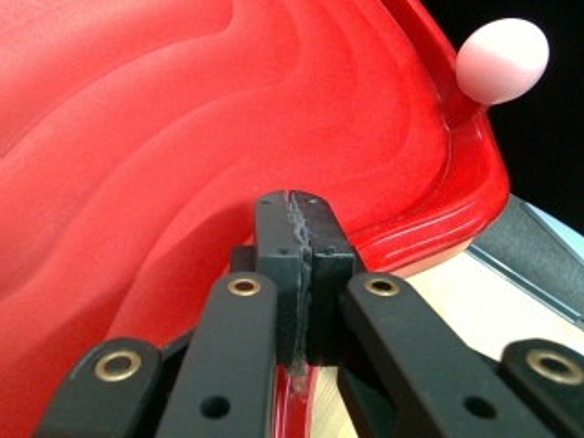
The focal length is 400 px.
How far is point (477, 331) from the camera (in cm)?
47.2
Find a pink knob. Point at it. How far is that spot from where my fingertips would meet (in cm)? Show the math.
Where the fingertips would meet: pixel (283, 226), depth ≈ 11.2 cm
Pink knob: pixel (500, 59), depth ≈ 15.7 cm
Ahead = object depth - fingertip depth = 15.7 - 11.2 = 4.5 cm
Right of the fingertips ≈ 9.1 cm
Down from the fingertips ≈ -6.6 cm
Distance = √(ahead² + right² + down²) = √(4.5² + 9.1² + (-6.6)²) = 12.1 cm
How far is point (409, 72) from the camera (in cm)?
19.5
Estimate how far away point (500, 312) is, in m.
0.492
